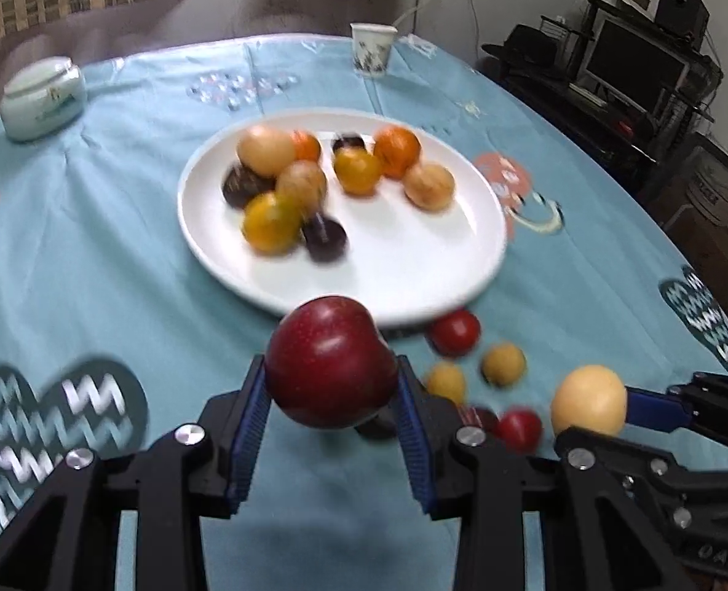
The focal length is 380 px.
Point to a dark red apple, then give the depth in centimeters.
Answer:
(329, 360), 10.0 centimeters

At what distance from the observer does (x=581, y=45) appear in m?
1.132

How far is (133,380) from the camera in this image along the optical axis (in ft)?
0.620

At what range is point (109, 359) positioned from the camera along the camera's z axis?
193mm

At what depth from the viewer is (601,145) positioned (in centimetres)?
89.3

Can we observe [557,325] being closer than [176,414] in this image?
No

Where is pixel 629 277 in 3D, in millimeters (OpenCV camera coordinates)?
(271, -12, 315)

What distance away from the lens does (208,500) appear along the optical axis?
6.5cm

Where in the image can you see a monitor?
[631, 62]

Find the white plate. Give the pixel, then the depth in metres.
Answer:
(391, 271), 0.270 metres

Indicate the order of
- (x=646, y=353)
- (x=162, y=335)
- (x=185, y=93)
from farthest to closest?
(x=185, y=93), (x=646, y=353), (x=162, y=335)

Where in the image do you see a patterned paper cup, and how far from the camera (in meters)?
(372,46), 0.487 meters

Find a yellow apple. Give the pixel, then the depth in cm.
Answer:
(589, 400), 13.5 cm

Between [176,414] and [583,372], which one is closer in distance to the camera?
[583,372]

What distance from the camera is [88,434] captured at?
0.160 metres

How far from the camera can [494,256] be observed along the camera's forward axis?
10.07 inches

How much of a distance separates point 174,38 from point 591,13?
1.588 m

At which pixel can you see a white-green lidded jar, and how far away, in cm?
(43,99), 29.3 cm

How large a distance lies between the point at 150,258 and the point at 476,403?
0.245 m

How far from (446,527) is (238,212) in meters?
0.262

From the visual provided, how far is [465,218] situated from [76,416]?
1.072 ft

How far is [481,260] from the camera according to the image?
0.265 meters

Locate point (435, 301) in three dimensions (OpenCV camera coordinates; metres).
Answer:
(0.043, 0.004, 0.224)
